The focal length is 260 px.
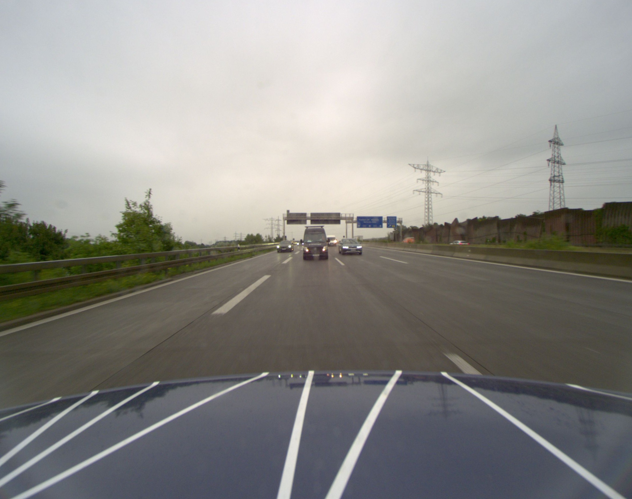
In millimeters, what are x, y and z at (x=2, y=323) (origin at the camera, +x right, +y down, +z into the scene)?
(-6336, 1495, 5149)

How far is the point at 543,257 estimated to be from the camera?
11905 mm

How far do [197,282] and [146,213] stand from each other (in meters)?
12.5

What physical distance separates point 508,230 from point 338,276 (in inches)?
1724

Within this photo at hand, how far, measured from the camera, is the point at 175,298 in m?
7.85

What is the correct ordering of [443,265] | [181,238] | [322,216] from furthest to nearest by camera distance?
[322,216]
[181,238]
[443,265]

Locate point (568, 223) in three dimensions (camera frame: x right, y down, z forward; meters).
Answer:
(31.46, -3.29, 32.84)

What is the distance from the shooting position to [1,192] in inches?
372

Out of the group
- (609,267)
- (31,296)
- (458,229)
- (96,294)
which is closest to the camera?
(31,296)

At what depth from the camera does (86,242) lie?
16.2 meters

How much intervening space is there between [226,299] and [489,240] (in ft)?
171

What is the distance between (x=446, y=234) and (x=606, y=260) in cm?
5629

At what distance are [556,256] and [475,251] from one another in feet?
18.4

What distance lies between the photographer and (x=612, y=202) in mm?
28194

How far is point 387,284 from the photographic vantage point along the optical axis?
943 cm

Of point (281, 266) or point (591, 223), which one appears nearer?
point (281, 266)

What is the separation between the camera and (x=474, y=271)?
12.1 metres

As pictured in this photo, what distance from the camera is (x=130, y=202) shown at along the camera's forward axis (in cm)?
2036

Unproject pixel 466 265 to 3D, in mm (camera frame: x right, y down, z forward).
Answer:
(8145, 882, 14237)

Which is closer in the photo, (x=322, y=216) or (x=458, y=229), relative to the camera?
(x=458, y=229)

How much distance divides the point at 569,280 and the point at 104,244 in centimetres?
2617

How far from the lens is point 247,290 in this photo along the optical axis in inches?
343
